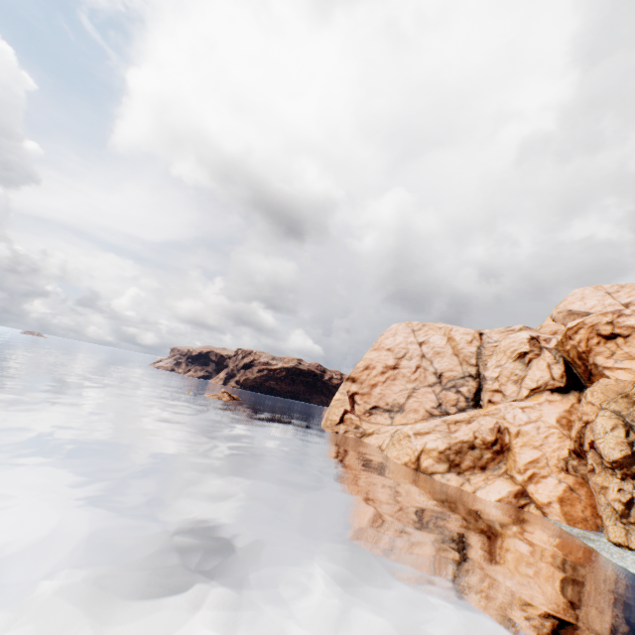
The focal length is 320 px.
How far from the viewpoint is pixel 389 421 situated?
2544 inches

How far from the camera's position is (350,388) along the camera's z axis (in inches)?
2778

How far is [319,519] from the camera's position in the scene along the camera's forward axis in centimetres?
2023

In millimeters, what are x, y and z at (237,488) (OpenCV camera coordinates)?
(-5672, 12154, 22547)

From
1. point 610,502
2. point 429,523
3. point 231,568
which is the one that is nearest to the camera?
point 231,568

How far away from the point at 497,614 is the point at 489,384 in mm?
42350

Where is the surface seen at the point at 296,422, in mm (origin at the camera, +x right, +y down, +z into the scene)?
(-4159, 20410, 61906)

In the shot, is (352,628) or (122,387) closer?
(352,628)

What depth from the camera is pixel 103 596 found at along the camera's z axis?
10.7 m

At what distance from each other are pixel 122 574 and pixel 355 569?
10131 mm

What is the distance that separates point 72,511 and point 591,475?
125 ft

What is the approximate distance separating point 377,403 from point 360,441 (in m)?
14.6

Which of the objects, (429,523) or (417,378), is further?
(417,378)

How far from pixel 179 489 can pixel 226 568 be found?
8.50 m

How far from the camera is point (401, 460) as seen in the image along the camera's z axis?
4241 centimetres

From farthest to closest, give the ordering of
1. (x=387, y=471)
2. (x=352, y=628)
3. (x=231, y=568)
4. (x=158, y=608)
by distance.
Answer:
(x=387, y=471) > (x=231, y=568) > (x=352, y=628) > (x=158, y=608)

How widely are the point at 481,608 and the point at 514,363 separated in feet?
144

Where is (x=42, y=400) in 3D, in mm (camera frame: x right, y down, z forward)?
(-32276, 9712, 37219)

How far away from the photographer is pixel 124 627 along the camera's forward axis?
9734mm

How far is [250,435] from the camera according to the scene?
1633 inches

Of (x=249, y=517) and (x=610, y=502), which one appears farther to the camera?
(x=610, y=502)

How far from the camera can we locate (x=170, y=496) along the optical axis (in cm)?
1914

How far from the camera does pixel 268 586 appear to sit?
1291cm
